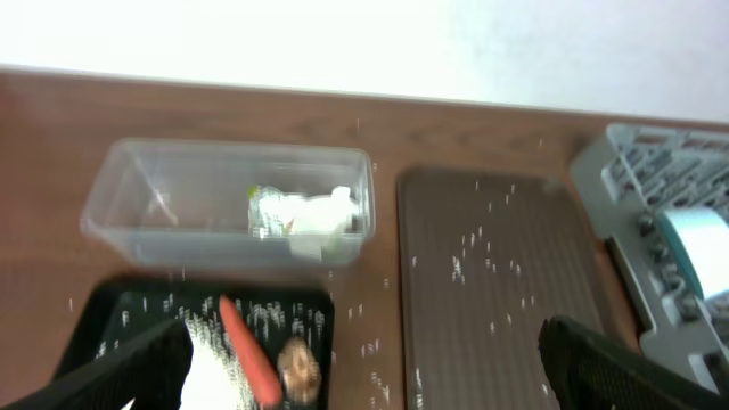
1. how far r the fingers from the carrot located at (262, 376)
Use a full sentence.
The gap from the gripper tips to the carrot located at (262, 376) is around 0.353m.
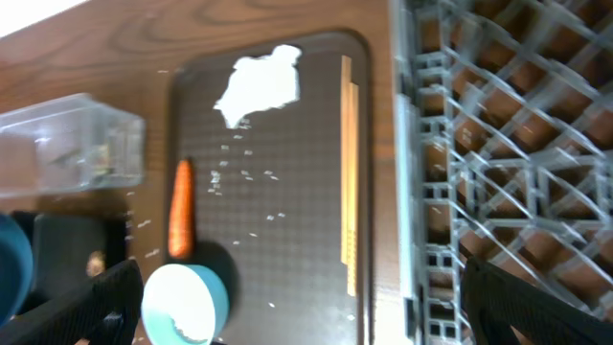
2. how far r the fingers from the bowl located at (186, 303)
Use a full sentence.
The gap from the gripper tips to the bowl located at (186, 303) is around 0.392m.
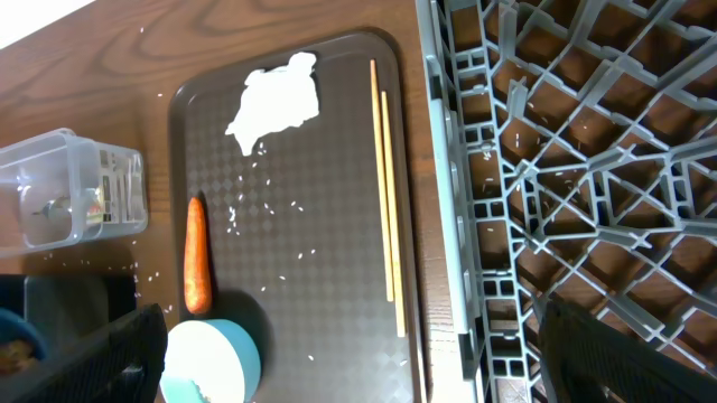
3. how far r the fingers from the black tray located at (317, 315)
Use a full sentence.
The gap from the gripper tips to the black tray located at (317, 315) is around 0.305m.
